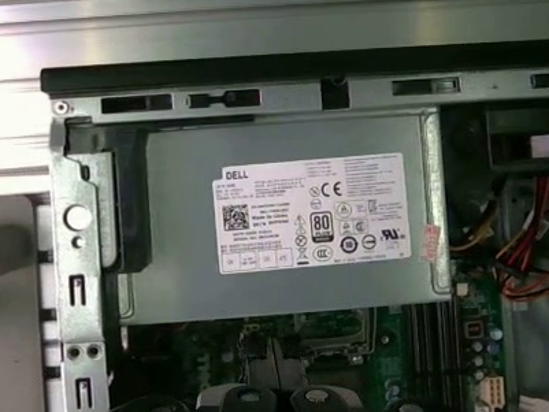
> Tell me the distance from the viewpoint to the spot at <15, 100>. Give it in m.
0.352
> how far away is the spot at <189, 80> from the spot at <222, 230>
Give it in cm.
6.0
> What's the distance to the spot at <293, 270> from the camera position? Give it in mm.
219
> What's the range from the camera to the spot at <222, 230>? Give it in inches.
8.5
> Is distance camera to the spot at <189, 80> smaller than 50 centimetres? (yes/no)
yes
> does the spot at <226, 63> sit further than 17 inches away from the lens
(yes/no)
no
